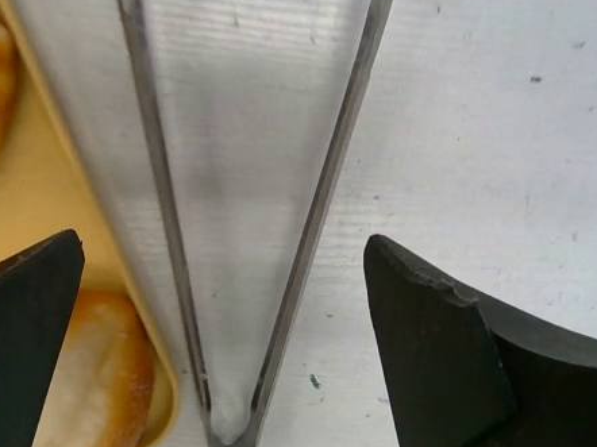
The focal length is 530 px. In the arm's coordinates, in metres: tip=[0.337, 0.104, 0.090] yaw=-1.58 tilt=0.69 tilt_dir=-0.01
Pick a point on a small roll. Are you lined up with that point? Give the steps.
Small roll: pixel (97, 403)
Where the gripper would land if it went straight down: (228, 188)
Error right in the image: about -0.048 m
Error up in the image: about -0.073 m
Image right, in the arm's axes = (cos(yaw), sin(yaw)) = (cos(-1.58), sin(-1.58)) = (-0.009, -1.000)
Image up, in the arm's axes = (-sin(yaw), cos(yaw)) = (1.000, -0.009)
Move = error right * image right + error up * image up = -0.048 * (-0.009, -1.000) + (-0.073) * (1.000, -0.009) = (-0.073, 0.049) m
New position = tip + move = (0.337, 0.104) + (-0.073, 0.049) = (0.264, 0.153) m
Distance to move = sqrt((-0.073)^2 + 0.049^2) = 0.088 m
Lined up (within 0.02 m)? 0.088 >= 0.02, so no
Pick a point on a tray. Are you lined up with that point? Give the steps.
Tray: pixel (37, 193)
Where the gripper would land if it went straight down: (228, 188)
Error right in the image: about -0.082 m
Error up in the image: about -0.003 m
Image right, in the arm's axes = (cos(yaw), sin(yaw)) = (cos(-1.58), sin(-1.58)) = (-0.009, -1.000)
Image up, in the arm's axes = (-sin(yaw), cos(yaw)) = (1.000, -0.009)
Move = error right * image right + error up * image up = -0.082 * (-0.009, -1.000) + (-0.003) * (1.000, -0.009) = (-0.002, 0.082) m
New position = tip + move = (0.337, 0.104) + (-0.002, 0.082) = (0.335, 0.186) m
Distance to move = sqrt((-0.002)^2 + 0.082^2) = 0.082 m
Lined up (within 0.02 m)? 0.082 >= 0.02, so no
